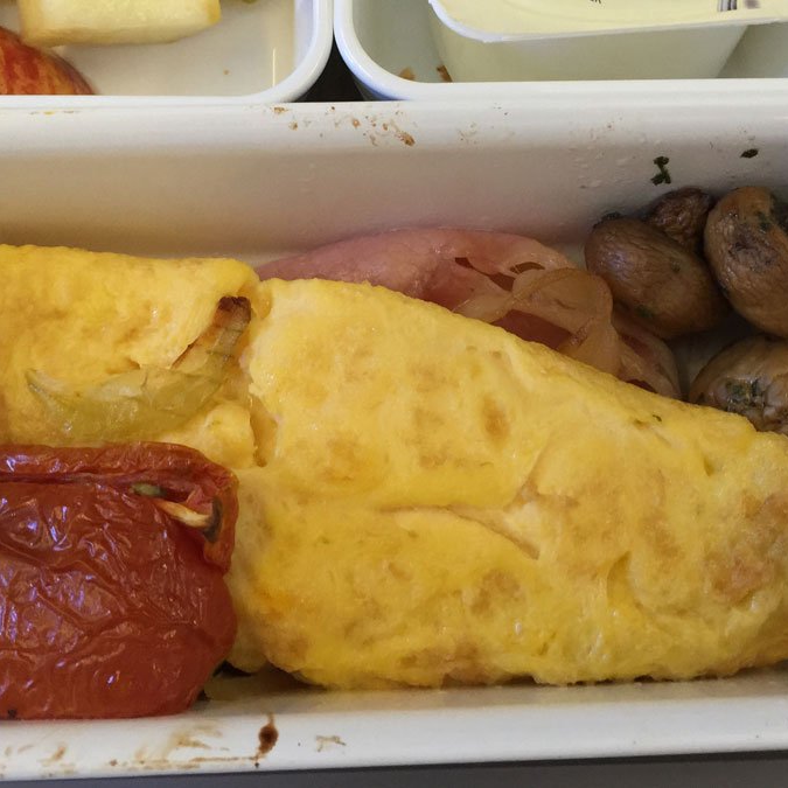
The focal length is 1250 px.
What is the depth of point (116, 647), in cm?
15.9
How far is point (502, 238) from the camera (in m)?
0.20
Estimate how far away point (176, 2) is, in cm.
22.1
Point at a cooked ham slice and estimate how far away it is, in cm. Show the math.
Pixel: (489, 291)
Edges: (263, 265), (670, 354)
Span in pixels = √((670 − 263)² + (354 − 265)²) = 417 px
Real span ≈ 6.6 cm
Distance = focal length × real span ÷ span in pixels = 1250 × 6.6 ÷ 417 = 19.8 cm
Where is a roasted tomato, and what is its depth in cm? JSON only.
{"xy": [48, 578], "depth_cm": 16.1}
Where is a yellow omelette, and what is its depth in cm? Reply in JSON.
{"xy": [444, 476], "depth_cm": 17.2}
